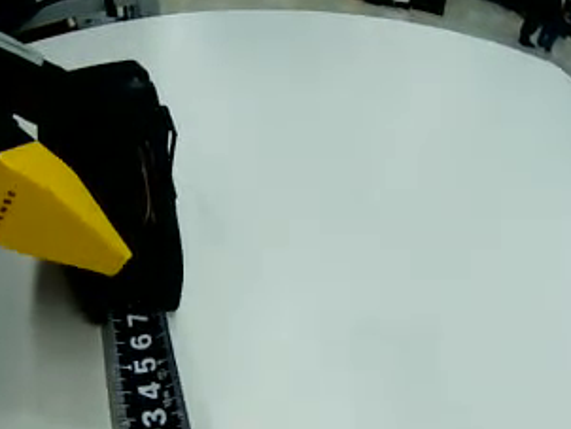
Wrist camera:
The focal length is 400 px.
The camera's distance to the case at (x=133, y=214) comes out to 125 millimeters.
The photo places the point at (x=401, y=360) at a depth of 157 millimeters.
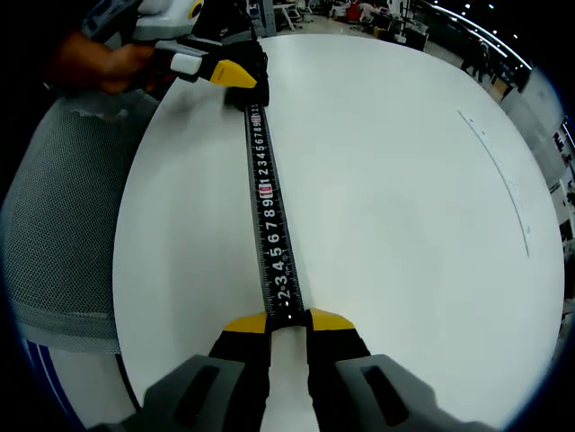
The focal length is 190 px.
The camera's distance to the numbered blade at (x=266, y=197) comes out to 150 millimeters.
The photo places the point at (x=298, y=289) at a depth of 122 millimeters.
